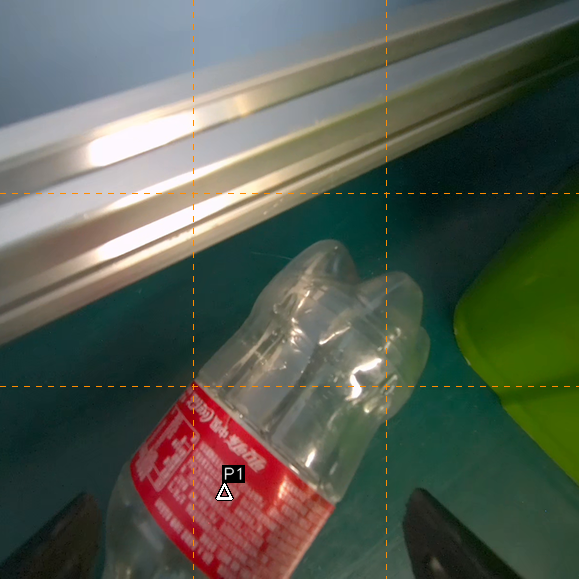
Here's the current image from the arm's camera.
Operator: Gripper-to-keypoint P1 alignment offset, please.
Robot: 0.2 inches left and 0.4 inches up
